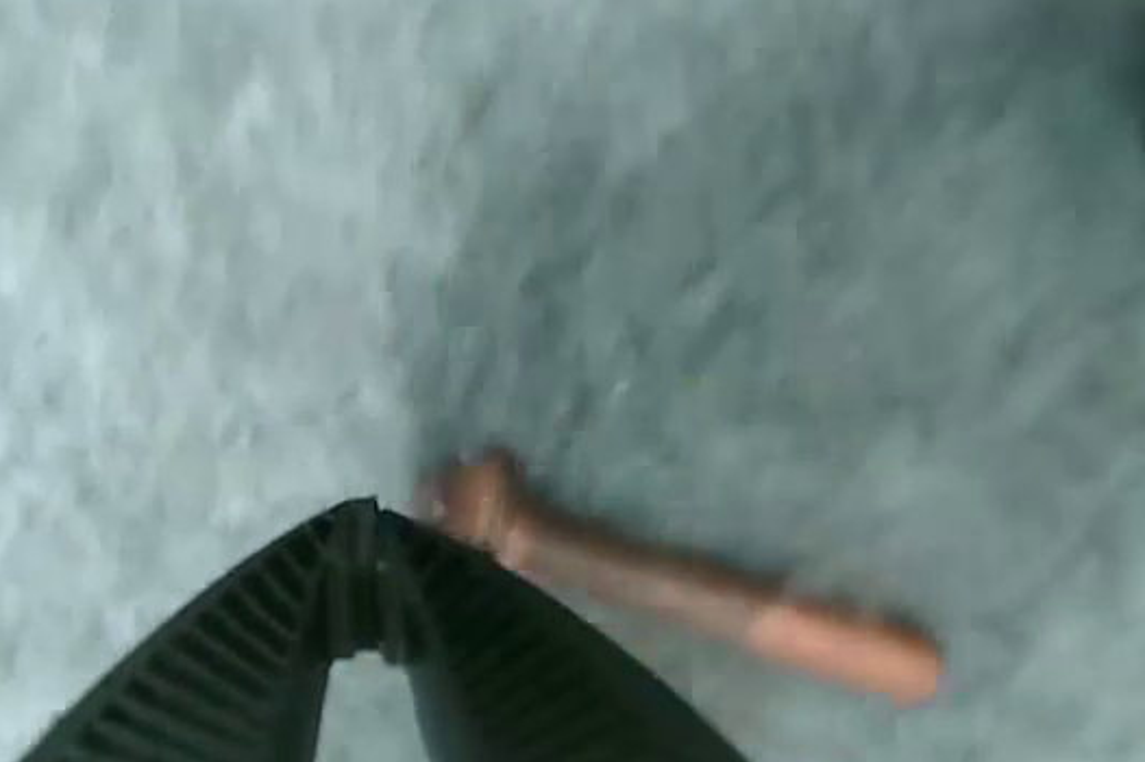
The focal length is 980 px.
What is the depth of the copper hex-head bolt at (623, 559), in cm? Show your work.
Real size ~ 7.3 cm
Endpoints: (431, 475), (932, 694)
Size in pixels = sqrt((932 - 431)**2 + (694 - 475)**2) = 547 px
Depth = focal length * real size / size in pixels = 980 * 7.3 / 547 = 13.1 cm
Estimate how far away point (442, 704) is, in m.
0.10
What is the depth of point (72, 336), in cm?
12.3
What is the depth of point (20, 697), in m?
0.16
